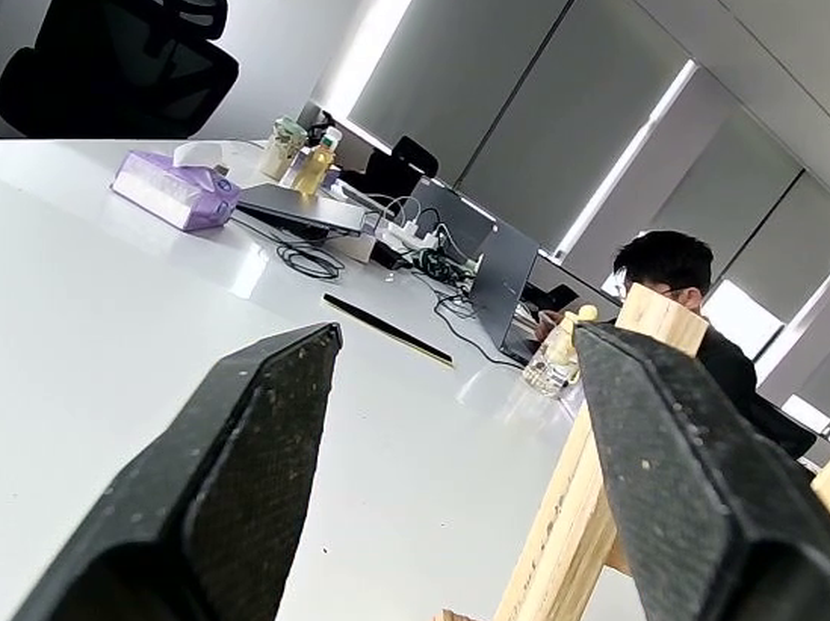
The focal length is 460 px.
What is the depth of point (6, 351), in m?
0.262
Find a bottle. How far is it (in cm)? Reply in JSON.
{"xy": [306, 180], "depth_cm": 112.9}
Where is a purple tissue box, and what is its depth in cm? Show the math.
Pixel: (192, 198)
Edge pixels: (162, 218), (187, 166)
Size in pixels = sqrt((187 - 162)**2 + (218 - 166)**2) = 58 px
Real size ~ 6.9 cm
Depth = focal length * real size / size in pixels = 460 * 6.9 / 58 = 54.7 cm
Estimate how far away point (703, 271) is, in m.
1.099
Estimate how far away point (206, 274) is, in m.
0.492
